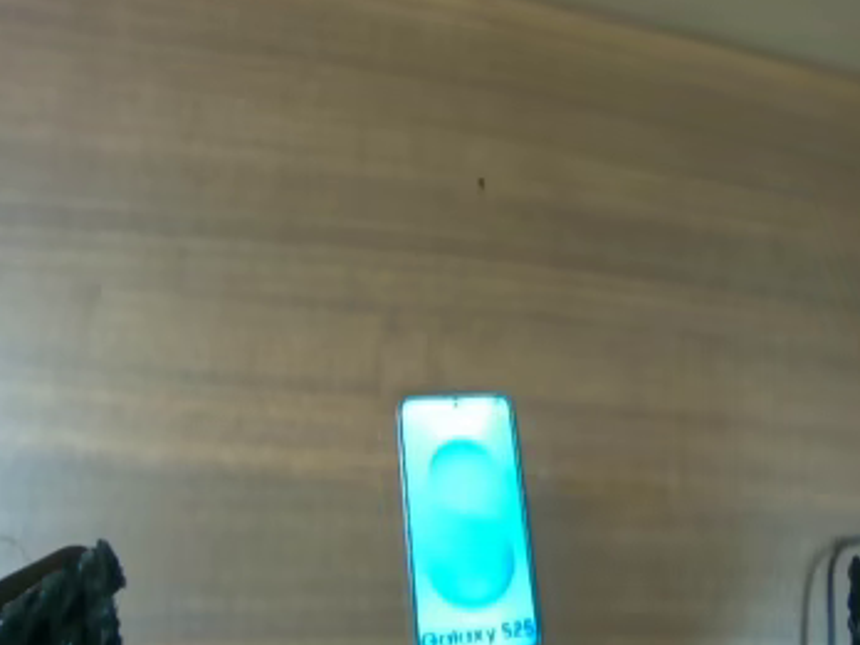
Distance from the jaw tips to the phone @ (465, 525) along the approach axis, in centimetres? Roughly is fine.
28 cm or so.

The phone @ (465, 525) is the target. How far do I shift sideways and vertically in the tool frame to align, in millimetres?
The gripper should go 18 mm to the left and 239 mm down.

